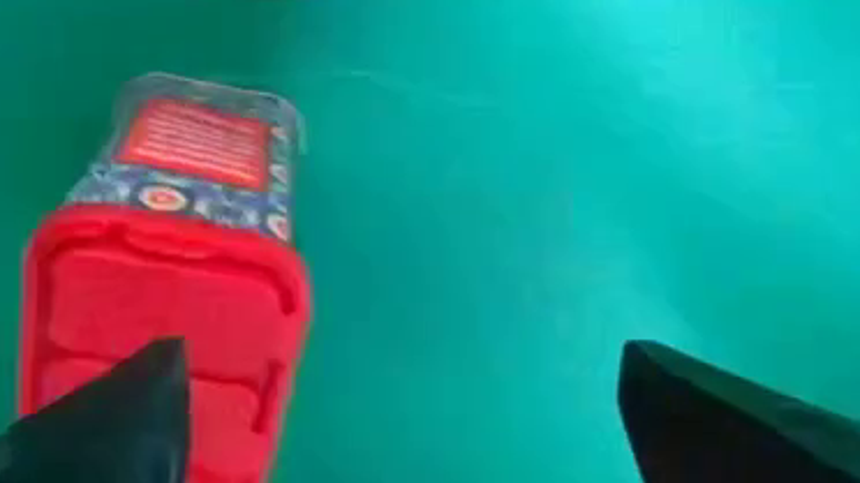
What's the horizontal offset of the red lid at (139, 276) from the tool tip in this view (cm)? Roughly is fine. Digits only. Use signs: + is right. -4
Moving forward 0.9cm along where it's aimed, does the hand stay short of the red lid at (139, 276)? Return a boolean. True
